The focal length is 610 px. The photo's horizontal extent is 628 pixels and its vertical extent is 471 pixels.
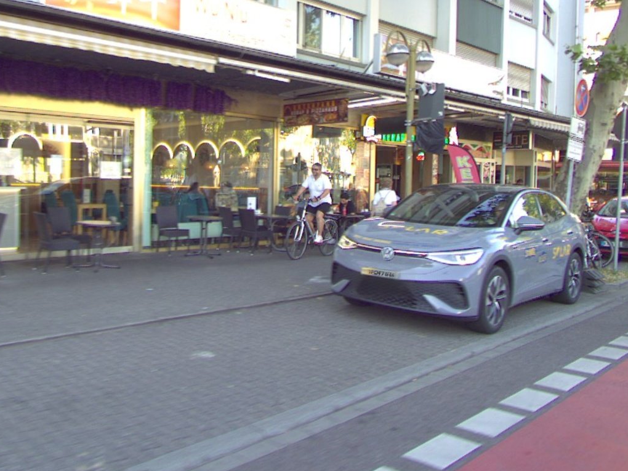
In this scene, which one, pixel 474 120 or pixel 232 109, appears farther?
pixel 474 120

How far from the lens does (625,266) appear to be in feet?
45.1

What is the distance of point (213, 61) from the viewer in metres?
9.42

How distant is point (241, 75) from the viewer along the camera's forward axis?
11.3m

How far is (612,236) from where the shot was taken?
1526cm

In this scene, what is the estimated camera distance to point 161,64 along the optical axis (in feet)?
34.6

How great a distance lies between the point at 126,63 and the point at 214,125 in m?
5.68

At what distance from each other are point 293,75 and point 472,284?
19.0 feet

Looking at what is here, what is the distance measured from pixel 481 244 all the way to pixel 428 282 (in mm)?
703

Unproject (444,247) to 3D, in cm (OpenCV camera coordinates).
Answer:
(133, 11, 679)

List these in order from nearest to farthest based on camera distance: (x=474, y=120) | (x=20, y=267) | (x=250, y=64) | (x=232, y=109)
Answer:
(x=20, y=267), (x=250, y=64), (x=232, y=109), (x=474, y=120)

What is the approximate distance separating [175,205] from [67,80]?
3.37m

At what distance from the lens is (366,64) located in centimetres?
1382

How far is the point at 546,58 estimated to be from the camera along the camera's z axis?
25470 millimetres

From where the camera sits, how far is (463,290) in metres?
6.77

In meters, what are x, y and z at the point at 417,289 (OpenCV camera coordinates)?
(1.06, 0.54, 6.86)

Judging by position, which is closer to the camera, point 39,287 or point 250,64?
point 39,287

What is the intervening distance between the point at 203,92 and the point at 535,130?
41.8 ft

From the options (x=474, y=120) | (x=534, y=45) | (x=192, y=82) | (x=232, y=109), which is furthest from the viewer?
(x=534, y=45)

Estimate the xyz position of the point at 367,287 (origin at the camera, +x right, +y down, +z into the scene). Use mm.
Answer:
(564, 544, 7014)

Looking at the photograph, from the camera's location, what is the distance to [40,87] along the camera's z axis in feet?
30.0

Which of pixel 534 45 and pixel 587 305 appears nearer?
pixel 587 305

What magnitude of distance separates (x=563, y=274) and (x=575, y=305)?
1.62 ft
